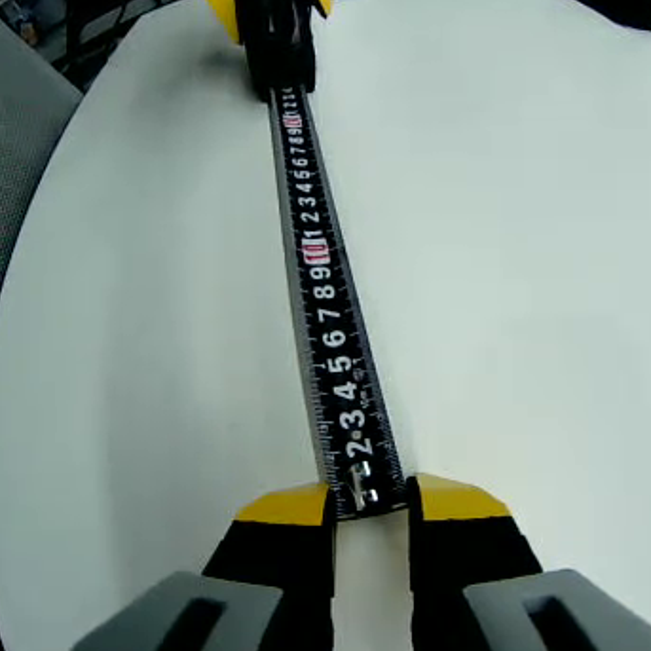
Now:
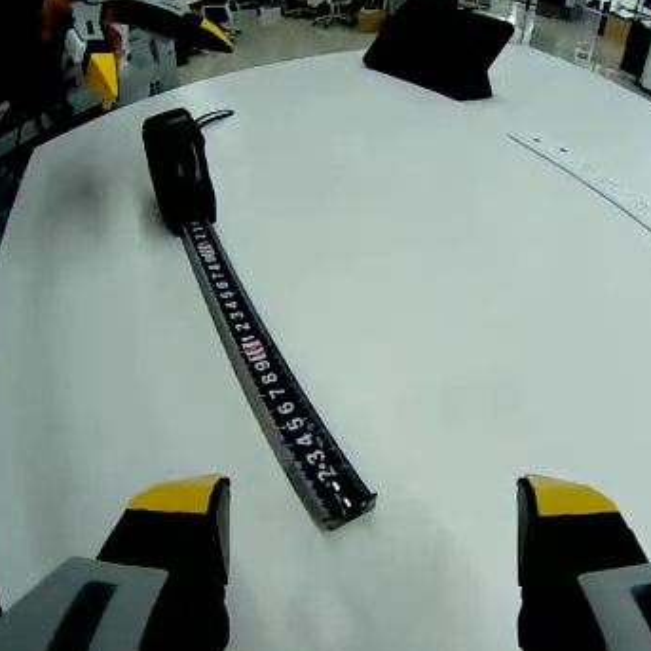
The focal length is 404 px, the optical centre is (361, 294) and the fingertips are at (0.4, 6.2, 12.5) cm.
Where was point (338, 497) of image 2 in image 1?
[361, 487]
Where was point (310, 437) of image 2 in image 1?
[353, 389]
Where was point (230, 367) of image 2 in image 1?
[283, 267]
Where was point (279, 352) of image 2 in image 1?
[348, 260]
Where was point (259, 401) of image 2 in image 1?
[301, 319]
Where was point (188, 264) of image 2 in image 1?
[269, 136]
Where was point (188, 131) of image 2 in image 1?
out of view
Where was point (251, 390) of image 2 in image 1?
[297, 301]
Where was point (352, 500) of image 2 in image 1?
[380, 494]
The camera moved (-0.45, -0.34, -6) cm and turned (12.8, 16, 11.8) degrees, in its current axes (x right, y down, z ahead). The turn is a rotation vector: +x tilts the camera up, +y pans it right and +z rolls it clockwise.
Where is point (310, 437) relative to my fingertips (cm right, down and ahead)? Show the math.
In image 1: (353, 389)
Lens distortion: too large to triangulate
Depth ≈ 17.6 cm
Right of the camera ≈ -2.3 cm
Down from the camera ≈ 6.6 cm
From the fingertips = (right, down, depth) − fingertips = (-2.3, 6.6, 17.6) − (0.4, 6.2, 12.5) = (-2.7, 0.4, 5.1) cm
Between the fingers? no
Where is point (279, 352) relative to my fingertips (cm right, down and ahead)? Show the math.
In image 1: (348, 260)
Lens distortion: small
Without the rotation = (348, 260) rotated by (-12.8, -16, -11.8) degrees = (233, 367)
Shift in x = 233 − 279 = -46 px
Pixels from centre = 233 − 361 = -128 px
Depth = (focal length × move right − pixels from centre × move ahead) / shift = (404 × (-0.45) − (-128) × (-6)) / (-46) = (-181.8 − 768) / (-46) = -949.8 / (-46) = 20.6 cm
Right of the camera = (x − centre x) × depth / focal length = (279 − 361) × 20.6 / 404 = -4.2 cm
Down from the camera = (y − centre y) × depth / focal length = (352 − 294) × 20.6 / 404 = 3.0 cm
From the fingertips = (right, down, depth) − fingertips = (-4.2, 3.0, 20.6) − (0.4, 6.2, 12.5) = (-4.6, -3.2, 8.1) cm
Between the fingers? no
